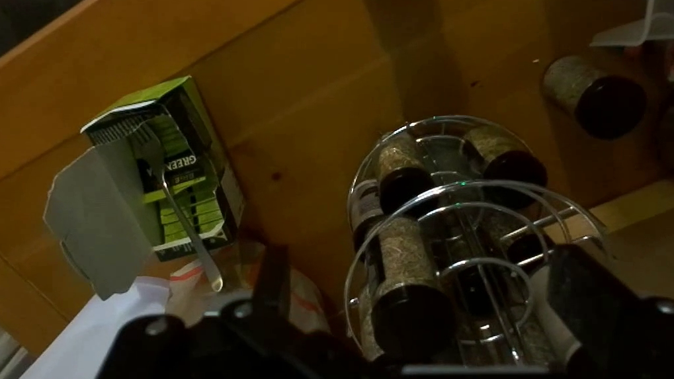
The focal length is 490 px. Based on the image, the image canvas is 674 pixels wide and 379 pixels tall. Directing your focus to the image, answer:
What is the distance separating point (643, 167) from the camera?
1.520ft

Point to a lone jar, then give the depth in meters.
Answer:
(594, 97), 0.354 meters

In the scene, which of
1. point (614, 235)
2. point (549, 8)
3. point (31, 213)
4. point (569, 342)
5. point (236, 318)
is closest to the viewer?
point (236, 318)

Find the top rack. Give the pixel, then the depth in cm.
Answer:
(462, 187), 30.7 cm

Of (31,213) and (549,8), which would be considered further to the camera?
(31,213)

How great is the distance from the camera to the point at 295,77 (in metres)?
0.430

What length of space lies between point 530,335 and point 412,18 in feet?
0.857

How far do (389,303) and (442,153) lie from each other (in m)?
0.220

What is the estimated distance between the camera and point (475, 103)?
438mm

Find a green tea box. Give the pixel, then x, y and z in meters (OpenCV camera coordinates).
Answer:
[182, 184], at (-0.132, -0.004, 0.412)

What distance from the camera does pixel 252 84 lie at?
1.425 feet

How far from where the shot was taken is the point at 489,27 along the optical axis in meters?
0.408

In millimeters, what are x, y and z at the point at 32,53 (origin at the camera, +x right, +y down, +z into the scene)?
(-268, -120, 427)

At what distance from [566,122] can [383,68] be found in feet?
0.573

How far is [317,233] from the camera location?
1.649 feet

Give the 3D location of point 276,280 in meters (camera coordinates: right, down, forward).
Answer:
(-0.016, 0.025, 0.131)

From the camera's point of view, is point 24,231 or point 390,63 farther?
point 24,231

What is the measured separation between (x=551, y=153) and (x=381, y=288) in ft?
0.919

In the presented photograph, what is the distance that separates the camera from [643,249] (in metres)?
0.415

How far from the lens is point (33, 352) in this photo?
0.594m
